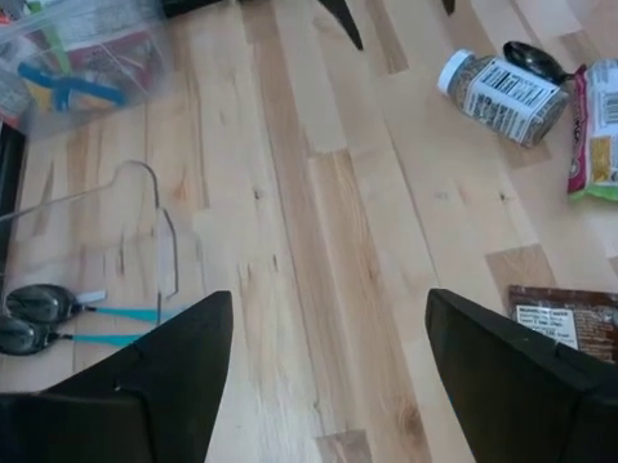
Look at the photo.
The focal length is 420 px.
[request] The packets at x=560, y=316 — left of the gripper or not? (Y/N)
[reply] N.
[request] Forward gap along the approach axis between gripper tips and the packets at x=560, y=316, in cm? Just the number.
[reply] 18.6
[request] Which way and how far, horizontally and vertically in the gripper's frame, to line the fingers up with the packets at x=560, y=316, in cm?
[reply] 19.4 to the right; 11.3 down
